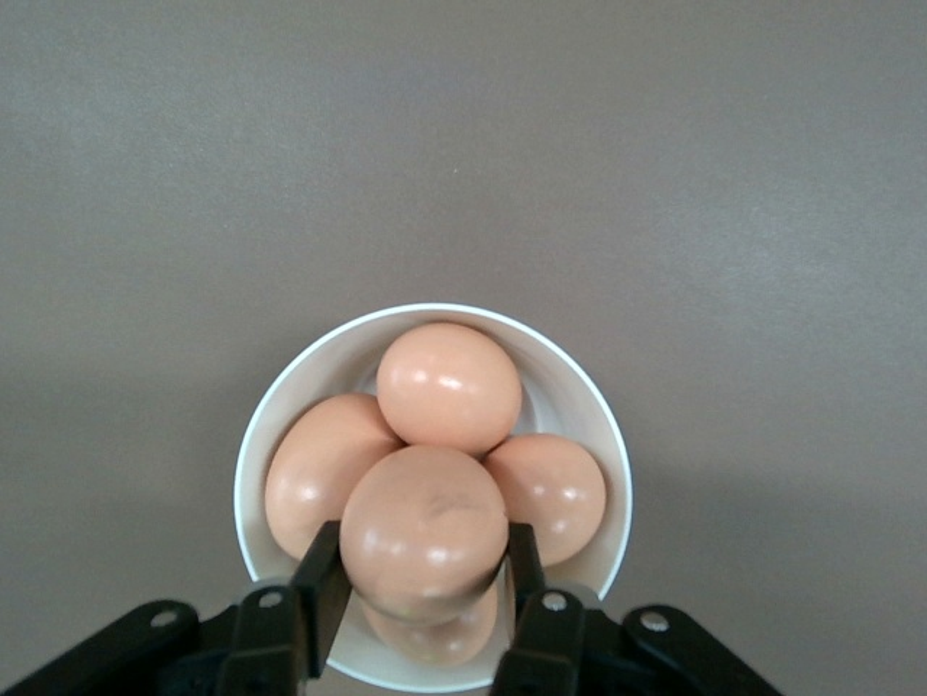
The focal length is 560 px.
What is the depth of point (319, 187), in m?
0.205
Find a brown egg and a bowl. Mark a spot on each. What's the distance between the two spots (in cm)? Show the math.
Brown egg: at (449, 387), depth ≈ 15.8 cm
Bowl: at (565, 405), depth ≈ 18.5 cm
Gap across the image ≈ 3.8 cm
Depth gap = 18.5 - 15.8 = 2.7 cm
Straight-line distance = √(gap across the image² + depth gap²) = √(3.8² + 2.7²) = 4.7 cm
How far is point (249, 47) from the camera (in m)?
0.202
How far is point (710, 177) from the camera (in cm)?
20.9
